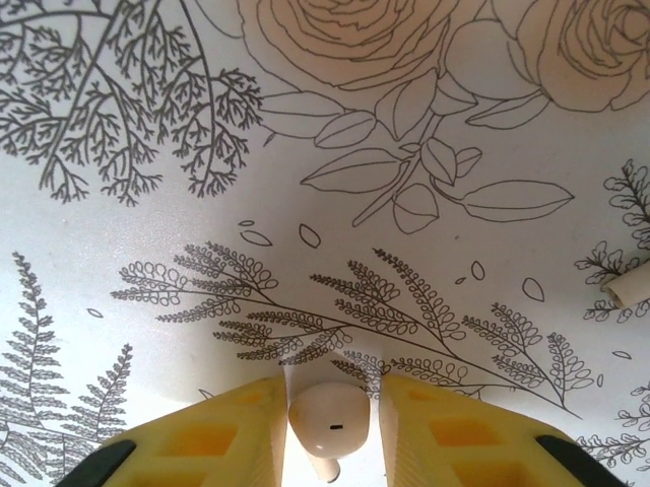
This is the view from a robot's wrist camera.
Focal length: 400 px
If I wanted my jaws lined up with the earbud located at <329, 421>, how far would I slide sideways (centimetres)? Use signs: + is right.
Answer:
-0.1
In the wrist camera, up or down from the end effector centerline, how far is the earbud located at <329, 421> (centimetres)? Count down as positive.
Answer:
0.1
